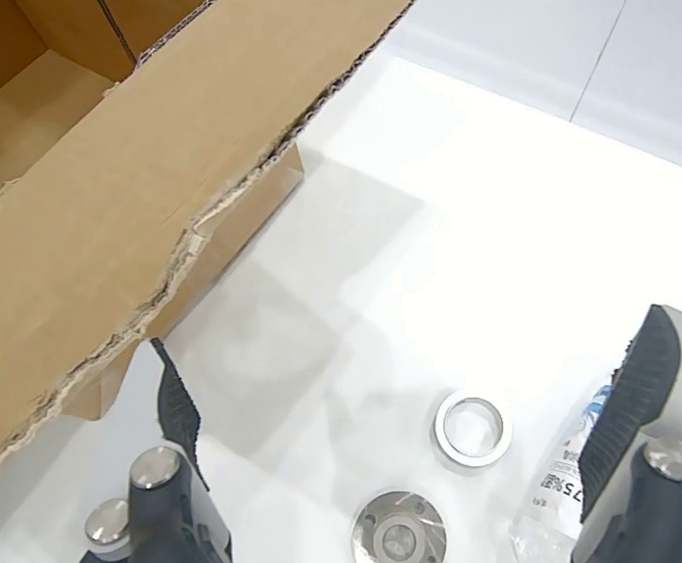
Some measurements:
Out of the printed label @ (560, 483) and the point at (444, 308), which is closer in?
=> The printed label @ (560, 483).
